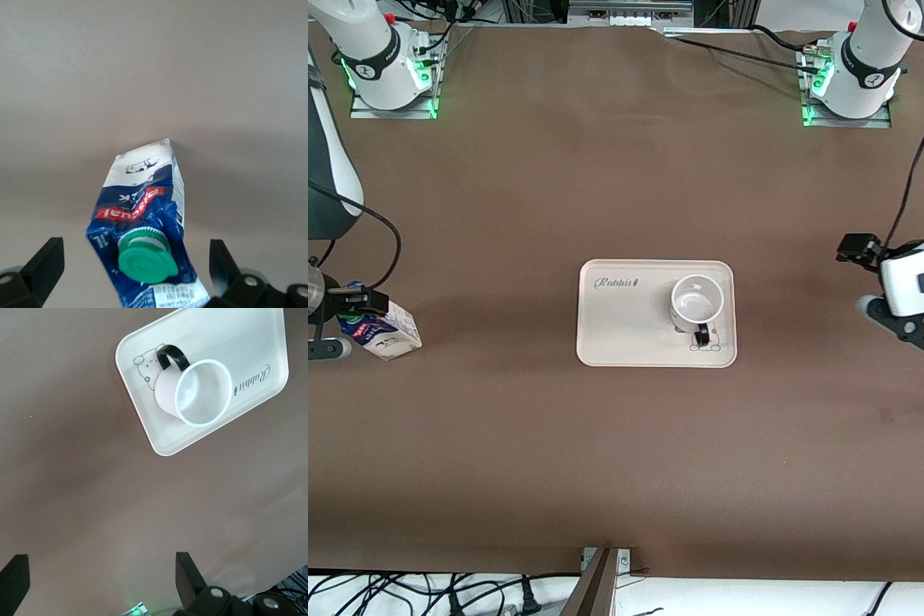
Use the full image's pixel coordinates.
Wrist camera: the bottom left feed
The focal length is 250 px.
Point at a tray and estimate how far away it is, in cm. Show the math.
Location: (161, 440)
Endpoints: (134, 403), (284, 325)
Apparent size = √((284 − 134)² + (403 − 325)²) = 169 px
Physical size ≈ 30.7 cm
Distance = focal length × physical size / apparent size = 250 × 30.7 / 169 = 45.4 cm
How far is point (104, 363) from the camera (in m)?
0.382
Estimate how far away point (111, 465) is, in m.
0.450
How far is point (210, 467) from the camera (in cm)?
51.9
